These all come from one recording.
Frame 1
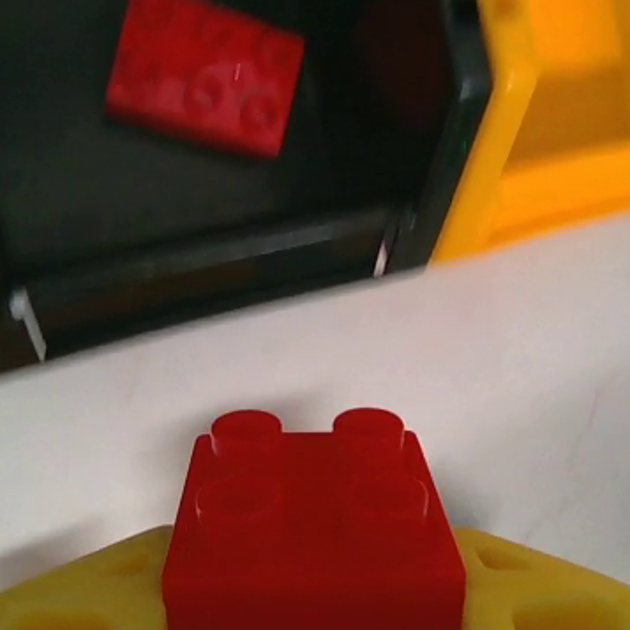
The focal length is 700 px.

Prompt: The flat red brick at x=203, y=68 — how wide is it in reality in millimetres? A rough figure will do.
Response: about 48 millimetres

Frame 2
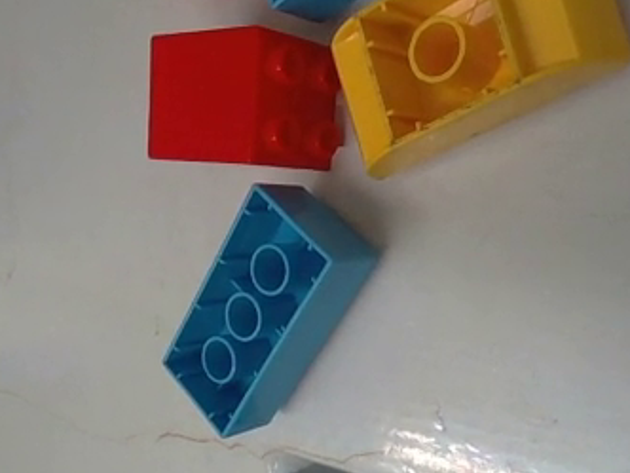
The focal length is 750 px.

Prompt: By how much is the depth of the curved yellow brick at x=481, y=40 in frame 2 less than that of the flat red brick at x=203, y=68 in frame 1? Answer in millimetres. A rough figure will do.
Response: 34 millimetres

